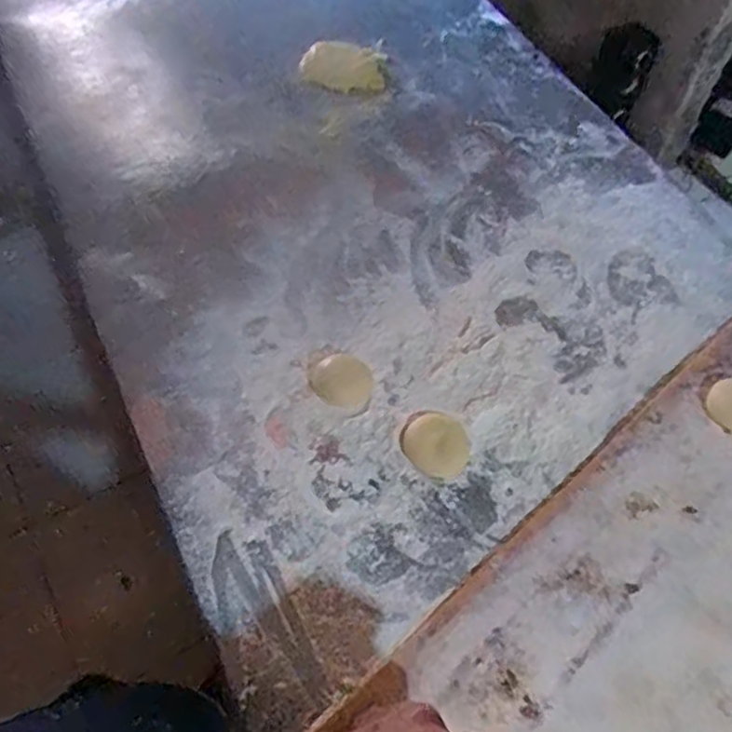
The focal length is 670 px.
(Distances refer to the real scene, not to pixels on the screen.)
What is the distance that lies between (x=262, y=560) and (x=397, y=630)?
0.376 ft

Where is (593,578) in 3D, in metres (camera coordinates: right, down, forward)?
(0.175, 0.164, 0.514)

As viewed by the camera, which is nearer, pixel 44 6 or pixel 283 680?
pixel 283 680

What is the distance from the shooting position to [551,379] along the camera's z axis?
61.3 cm

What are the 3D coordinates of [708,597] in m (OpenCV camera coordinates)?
(0.260, 0.176, 0.508)

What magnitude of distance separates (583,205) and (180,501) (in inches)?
20.93

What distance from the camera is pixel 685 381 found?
61.8 centimetres

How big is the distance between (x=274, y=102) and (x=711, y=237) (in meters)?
0.52

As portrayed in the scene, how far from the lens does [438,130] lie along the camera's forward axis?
2.606 feet

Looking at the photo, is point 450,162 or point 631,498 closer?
point 631,498

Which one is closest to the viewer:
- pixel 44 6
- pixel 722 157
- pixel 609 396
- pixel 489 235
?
pixel 609 396

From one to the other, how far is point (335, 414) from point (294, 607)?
0.542 feet

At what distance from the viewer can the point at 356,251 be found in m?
0.70

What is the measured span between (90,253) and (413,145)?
14.88 inches

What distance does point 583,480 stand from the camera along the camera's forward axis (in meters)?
0.56

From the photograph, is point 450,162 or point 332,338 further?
point 450,162

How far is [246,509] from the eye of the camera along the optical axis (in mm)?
534

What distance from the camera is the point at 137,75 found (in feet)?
2.70

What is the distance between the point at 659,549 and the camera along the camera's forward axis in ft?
1.73

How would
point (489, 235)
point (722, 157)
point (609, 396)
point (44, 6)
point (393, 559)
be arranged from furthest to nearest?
point (722, 157) > point (44, 6) > point (489, 235) > point (609, 396) > point (393, 559)

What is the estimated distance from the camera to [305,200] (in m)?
0.74

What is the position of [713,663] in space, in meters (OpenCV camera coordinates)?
(0.251, 0.215, 0.482)

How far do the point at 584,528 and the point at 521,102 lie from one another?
544 millimetres
